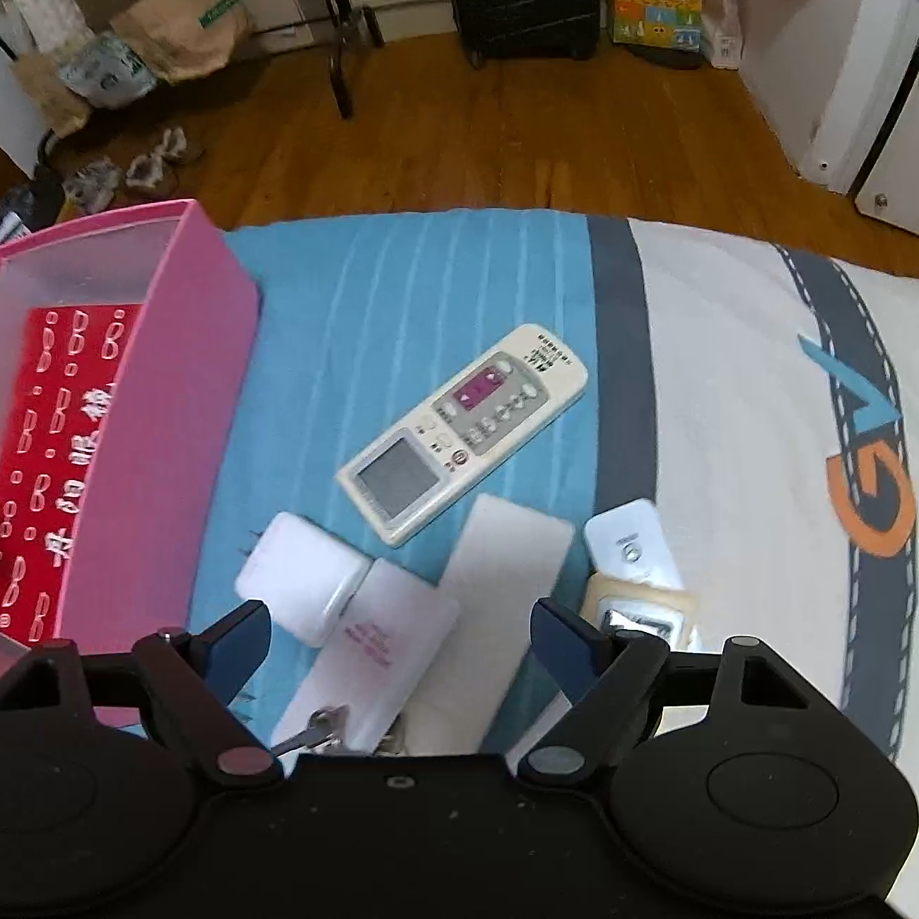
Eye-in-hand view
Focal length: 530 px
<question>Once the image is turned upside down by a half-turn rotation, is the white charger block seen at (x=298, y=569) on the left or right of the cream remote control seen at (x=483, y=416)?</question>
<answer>right</answer>
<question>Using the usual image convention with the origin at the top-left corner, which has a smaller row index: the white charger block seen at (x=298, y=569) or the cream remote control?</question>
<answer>the cream remote control</answer>
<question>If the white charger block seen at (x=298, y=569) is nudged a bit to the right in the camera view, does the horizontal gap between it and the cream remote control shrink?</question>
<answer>yes</answer>
